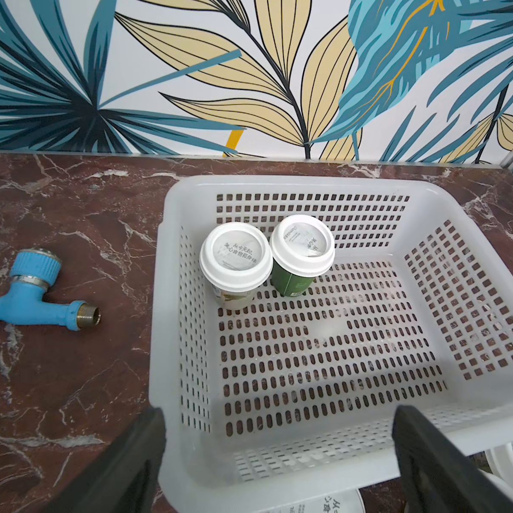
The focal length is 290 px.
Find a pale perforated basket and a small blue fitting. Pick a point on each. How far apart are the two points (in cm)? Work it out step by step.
Pale perforated basket: at (490, 337), depth ≈ 30.9 cm
Small blue fitting: at (23, 297), depth ≈ 27.7 cm
Offset in the image plane ≈ 47.5 cm
Depth offset = 30.9 − 27.7 = 3.2 cm
Distance = √(offset in the image plane² + depth offset²) = √(47.5² + 3.2²) = 47.6 cm
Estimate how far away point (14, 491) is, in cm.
22.0
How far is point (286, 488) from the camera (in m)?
0.168
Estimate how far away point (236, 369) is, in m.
0.300
